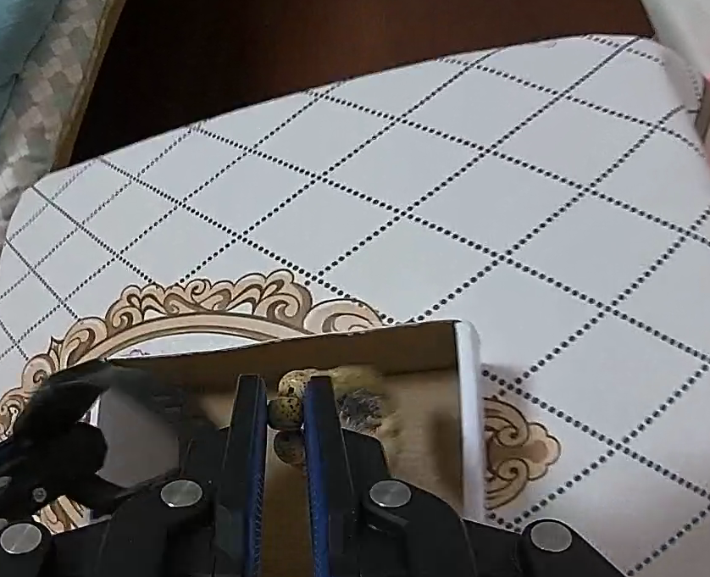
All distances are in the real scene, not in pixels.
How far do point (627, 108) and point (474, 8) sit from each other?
31.02 inches

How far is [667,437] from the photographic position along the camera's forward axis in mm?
211

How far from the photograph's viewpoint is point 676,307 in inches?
9.03

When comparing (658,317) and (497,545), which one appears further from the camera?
(658,317)

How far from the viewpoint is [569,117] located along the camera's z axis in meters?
0.283

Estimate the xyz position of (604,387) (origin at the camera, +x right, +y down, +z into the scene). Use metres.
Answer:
(0.122, 0.049, 0.231)

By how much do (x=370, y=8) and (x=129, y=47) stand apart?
710mm

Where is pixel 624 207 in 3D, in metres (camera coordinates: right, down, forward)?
(0.148, -0.041, 0.256)

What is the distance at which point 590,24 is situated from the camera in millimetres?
823

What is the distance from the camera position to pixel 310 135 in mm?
338

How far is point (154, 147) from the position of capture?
0.387 meters

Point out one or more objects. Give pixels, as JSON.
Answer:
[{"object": "tan beaded bracelet", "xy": [287, 409]}]

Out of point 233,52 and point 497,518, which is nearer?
point 497,518

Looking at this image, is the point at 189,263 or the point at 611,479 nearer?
the point at 611,479

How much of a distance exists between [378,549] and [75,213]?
1.355 ft

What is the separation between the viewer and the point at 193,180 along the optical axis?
359mm

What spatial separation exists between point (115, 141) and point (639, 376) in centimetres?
118.9

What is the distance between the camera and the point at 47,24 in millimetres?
527
